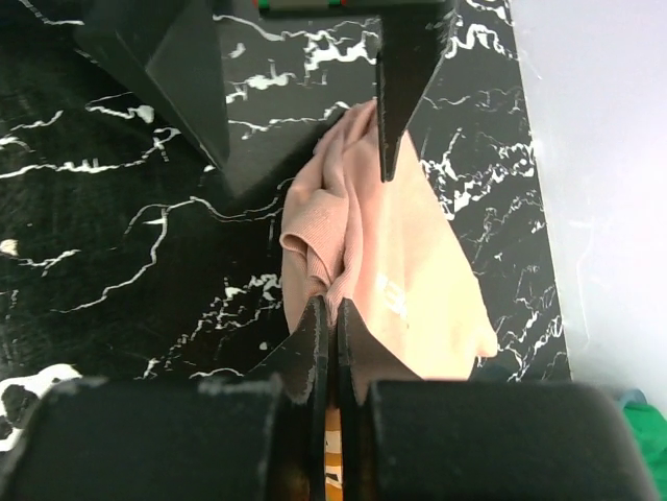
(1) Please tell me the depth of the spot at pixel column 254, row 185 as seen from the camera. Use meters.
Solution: 0.233 m
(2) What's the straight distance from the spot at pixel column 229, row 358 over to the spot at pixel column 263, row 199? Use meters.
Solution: 0.090 m
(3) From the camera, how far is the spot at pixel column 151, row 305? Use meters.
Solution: 0.193 m
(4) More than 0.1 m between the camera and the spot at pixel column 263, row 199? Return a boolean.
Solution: True
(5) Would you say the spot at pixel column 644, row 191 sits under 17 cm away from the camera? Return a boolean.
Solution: False
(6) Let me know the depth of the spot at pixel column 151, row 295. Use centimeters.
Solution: 19.3 cm
